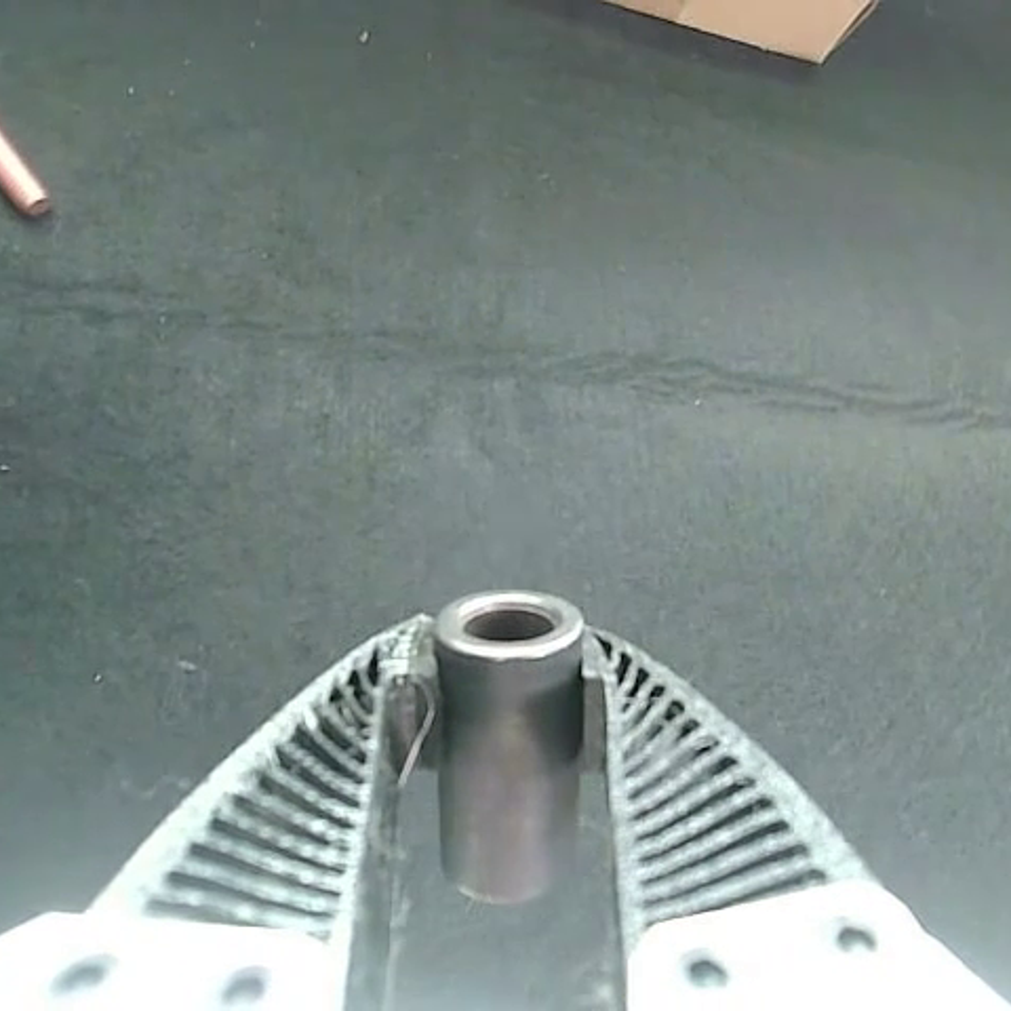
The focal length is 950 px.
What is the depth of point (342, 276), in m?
0.331
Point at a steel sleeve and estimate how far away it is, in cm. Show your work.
Location: (510, 769)
Endpoints: (501, 902), (505, 593)
Apparent size = sqrt((505 - 501)^2 + (902 - 593)^2) = 309 px
True size ≈ 4.2 cm
Depth = focal length * true size / apparent size = 950 * 4.2 / 309 = 12.9 cm
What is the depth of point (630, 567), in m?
0.325
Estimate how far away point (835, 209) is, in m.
0.444
